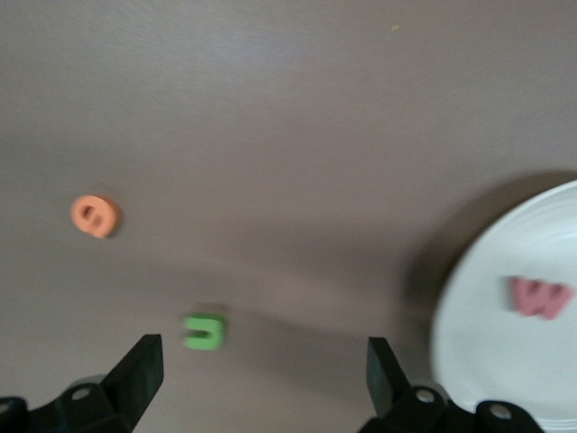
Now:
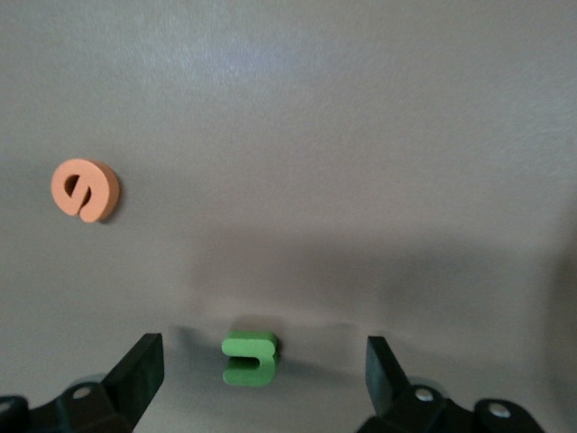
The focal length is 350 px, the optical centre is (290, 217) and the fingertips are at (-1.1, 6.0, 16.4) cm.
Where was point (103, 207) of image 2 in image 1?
[109, 228]
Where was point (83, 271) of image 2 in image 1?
[93, 271]
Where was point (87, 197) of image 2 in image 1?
[98, 220]
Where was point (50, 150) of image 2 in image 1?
[70, 187]
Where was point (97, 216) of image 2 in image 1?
[105, 233]
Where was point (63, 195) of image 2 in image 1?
[80, 219]
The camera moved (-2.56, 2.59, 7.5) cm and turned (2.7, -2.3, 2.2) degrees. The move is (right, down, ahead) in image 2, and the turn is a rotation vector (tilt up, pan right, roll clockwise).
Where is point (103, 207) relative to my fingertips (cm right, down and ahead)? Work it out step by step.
In image 1: (109, 228)
Lens distortion: small
With the camera's turn undone = (109, 228) rotated by (-2.7, 2.3, -2.2) degrees = (127, 251)
Disparity in y = 251 − 207 = 44 px
Pixels from centre = 251 − 217 = 34 px
Depth = (focal length × move down − pixels from centre × move ahead) / disparity = (350 × 2.59 − 34 × 7.5) / 44 = (906.5 − 255) / 44 = 651.5 / 44 = 14.8 cm
Right of the camera = (x − centre x) × depth / focal length = (103 − 290) × 14.8 / 350 = -7.9 cm
Down from the camera = (y − centre y) × depth / focal length = (207 − 217) × 14.8 / 350 = -0.4 cm
Offset = (right, down, depth) − fingertips = (-7.9, -0.4, 14.8) − (-1.1, 6.0, 16.4) = (-6.8, -6.4, -1.6) cm
Between the fingers? no
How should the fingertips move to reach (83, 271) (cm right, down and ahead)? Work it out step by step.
In image 1: (93, 271)
Lens distortion: small
With the camera's turn undone = (93, 271) rotated by (-2.7, 2.3, -2.2) degrees = (112, 294)
Disparity in x = 112 − 83 = 29 px
Pixels from centre = 112 − 290 = -178 px
Depth = (focal length × move right − pixels from centre × move ahead) / disparity = (350 × (-2.56) − (-178) × 7.5) / 29 = (-896 − (-1335)) / 29 = 439 / 29 = 15.1 cm
Right of the camera ≈ -9.1 cm
Down from the camera ≈ 2.4 cm
Offset = (right, down, depth) − fingertips = (-9.1, 2.4, 15.1) − (-1.1, 6.0, 16.4) = (-8.0, -3.6, -1.3) cm
Between the fingers? no
